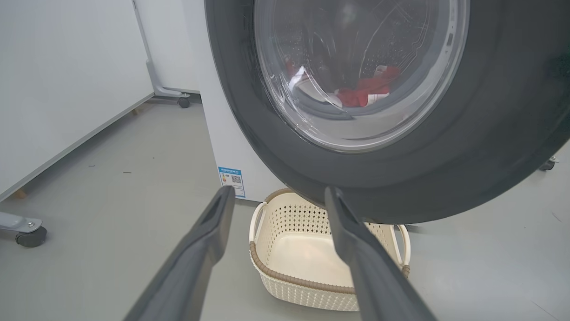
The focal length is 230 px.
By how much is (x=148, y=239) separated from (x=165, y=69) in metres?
0.897

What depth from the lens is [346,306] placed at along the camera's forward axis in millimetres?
358

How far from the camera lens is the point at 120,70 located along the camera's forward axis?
3.199 feet

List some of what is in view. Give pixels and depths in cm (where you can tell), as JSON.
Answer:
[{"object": "white panel", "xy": [56, 84], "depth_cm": 74.4}, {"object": "cream basket", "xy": [293, 278]}, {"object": "door", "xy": [498, 131]}]

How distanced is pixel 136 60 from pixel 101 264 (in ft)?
3.026

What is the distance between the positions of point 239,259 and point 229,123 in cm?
32.3

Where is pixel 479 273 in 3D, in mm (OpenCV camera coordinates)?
(443, 258, 487)

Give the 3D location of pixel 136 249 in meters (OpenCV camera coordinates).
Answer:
(-0.384, 0.231, 0.567)

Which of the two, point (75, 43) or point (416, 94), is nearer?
point (416, 94)

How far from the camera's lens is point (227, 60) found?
0.395m

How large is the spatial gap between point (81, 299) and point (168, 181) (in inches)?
15.36

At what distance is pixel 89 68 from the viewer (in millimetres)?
845

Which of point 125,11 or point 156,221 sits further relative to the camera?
point 125,11

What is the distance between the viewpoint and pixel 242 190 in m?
0.619

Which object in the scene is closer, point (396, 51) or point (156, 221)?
point (396, 51)

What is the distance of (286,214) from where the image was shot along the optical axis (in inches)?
21.19

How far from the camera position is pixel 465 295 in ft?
1.481

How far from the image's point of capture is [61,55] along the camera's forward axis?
744mm
